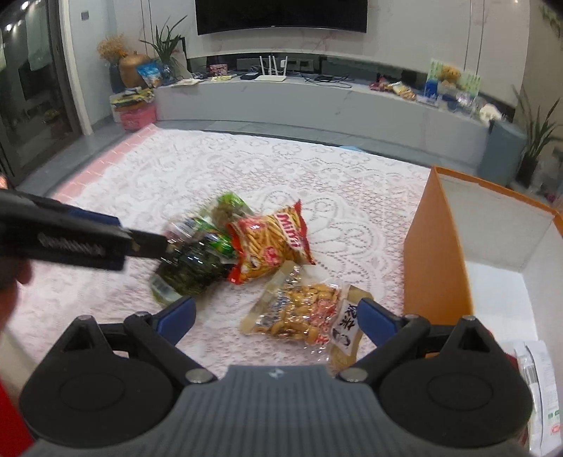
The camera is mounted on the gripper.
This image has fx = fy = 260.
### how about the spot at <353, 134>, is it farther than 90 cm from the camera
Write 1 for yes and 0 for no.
1

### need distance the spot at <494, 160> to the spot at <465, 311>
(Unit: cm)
162.8 cm.

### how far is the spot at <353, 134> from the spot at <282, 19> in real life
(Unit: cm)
93.7 cm.

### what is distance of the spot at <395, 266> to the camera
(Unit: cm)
29.3 cm.

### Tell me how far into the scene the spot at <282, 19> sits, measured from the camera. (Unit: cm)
129.7 cm.

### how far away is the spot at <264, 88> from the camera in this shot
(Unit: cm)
154.8 cm.

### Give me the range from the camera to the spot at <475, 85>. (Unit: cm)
117.6 cm.

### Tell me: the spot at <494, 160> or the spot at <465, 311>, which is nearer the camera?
The spot at <465, 311>.

